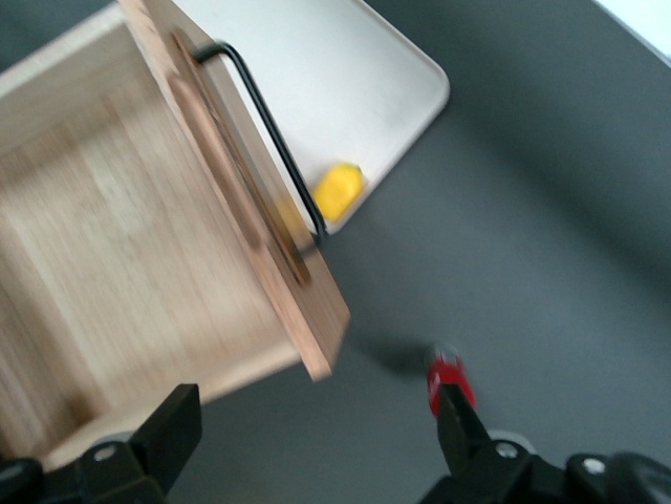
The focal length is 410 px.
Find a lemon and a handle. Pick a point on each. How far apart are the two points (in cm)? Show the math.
Lemon: at (339, 189), depth ~ 50.9 cm
Handle: at (220, 47), depth ~ 26.0 cm
Offset across the image ~ 9.3 cm
Depth offset = 50.9 - 26.0 = 24.9 cm
Straight-line distance = sqrt(offset across the image**2 + depth offset**2) = sqrt(9.3**2 + 24.9**2) = 26.6 cm
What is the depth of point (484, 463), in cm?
9.1
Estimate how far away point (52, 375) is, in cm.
37.3
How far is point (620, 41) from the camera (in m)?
0.48
